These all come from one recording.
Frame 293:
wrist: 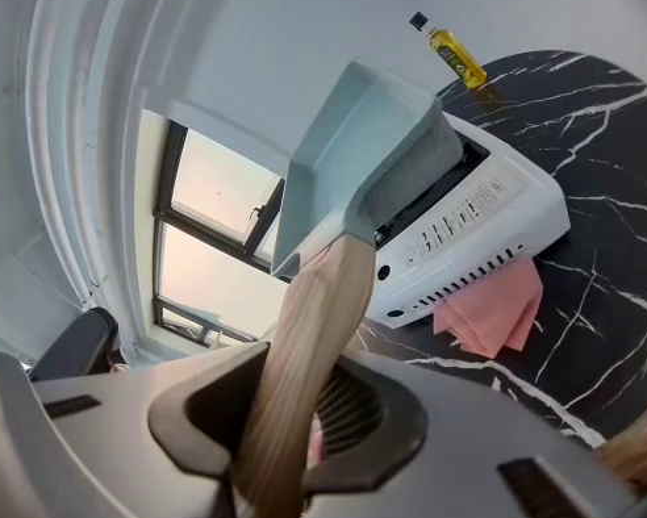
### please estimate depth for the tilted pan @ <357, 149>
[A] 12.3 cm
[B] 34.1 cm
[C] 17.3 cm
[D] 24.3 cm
C

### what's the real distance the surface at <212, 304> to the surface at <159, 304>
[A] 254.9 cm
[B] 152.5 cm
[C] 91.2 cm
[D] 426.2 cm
C

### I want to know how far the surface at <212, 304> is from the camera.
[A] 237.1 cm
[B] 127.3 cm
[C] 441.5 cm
A

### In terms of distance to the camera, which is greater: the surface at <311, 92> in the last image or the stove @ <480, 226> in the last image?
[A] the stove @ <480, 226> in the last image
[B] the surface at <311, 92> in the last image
B

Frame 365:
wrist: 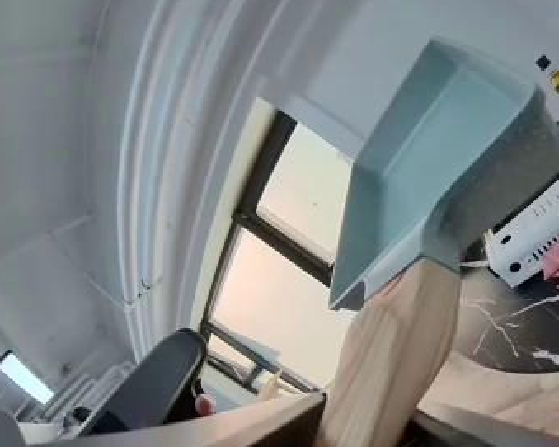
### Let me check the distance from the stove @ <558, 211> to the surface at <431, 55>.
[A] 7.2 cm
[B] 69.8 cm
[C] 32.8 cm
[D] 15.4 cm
C

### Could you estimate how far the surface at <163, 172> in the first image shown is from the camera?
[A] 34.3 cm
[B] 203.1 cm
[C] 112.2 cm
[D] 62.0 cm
C

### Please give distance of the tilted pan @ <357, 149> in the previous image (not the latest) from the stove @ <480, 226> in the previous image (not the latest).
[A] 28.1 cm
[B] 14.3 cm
B

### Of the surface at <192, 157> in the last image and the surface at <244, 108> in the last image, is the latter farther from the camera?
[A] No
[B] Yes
A

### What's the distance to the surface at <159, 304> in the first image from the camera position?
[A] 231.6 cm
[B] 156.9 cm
A

